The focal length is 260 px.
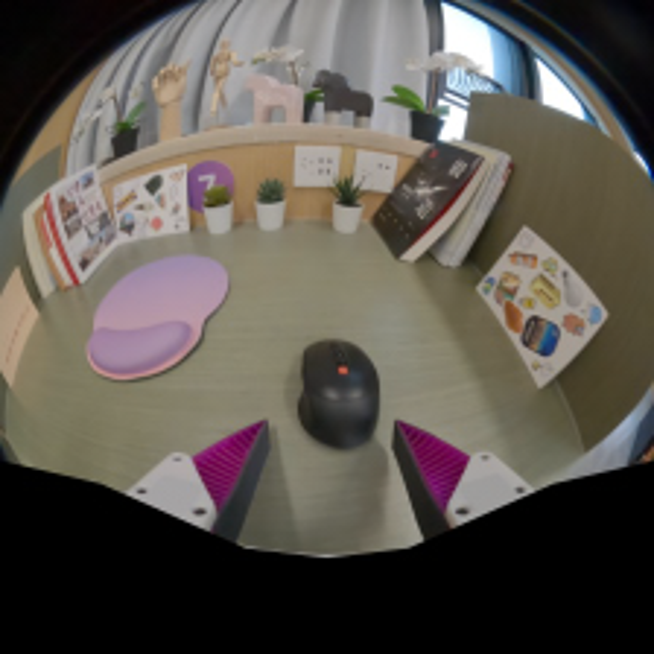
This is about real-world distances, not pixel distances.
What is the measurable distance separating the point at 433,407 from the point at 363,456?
0.088 m

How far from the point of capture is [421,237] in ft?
1.265

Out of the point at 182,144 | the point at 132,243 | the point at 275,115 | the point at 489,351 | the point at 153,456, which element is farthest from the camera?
the point at 275,115

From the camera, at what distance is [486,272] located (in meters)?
0.417

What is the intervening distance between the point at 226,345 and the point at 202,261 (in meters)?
0.189

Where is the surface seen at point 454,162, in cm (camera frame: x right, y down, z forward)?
(22.1, -28.7, 33.6)

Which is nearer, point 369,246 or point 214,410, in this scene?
point 214,410

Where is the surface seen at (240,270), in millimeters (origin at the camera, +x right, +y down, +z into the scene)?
(-130, -84, 363)

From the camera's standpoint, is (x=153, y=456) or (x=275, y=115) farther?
(x=275, y=115)

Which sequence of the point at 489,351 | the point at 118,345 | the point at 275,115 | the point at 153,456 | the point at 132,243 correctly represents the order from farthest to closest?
1. the point at 275,115
2. the point at 132,243
3. the point at 489,351
4. the point at 118,345
5. the point at 153,456

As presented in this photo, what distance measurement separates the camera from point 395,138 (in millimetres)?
401

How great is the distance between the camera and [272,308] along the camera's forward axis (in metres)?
0.309

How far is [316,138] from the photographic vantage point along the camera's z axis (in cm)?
39.1

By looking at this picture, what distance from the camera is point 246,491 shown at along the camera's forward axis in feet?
0.311

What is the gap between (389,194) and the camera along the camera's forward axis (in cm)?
48.9

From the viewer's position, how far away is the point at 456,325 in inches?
12.44

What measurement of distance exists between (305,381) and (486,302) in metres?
0.333

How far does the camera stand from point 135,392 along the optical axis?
202mm

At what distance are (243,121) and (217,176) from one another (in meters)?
0.455

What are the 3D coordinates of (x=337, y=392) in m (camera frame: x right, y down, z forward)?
(0.007, 0.050, 0.190)

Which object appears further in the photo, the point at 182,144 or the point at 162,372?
the point at 182,144

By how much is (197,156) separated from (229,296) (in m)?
0.330

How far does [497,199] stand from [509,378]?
1.053ft
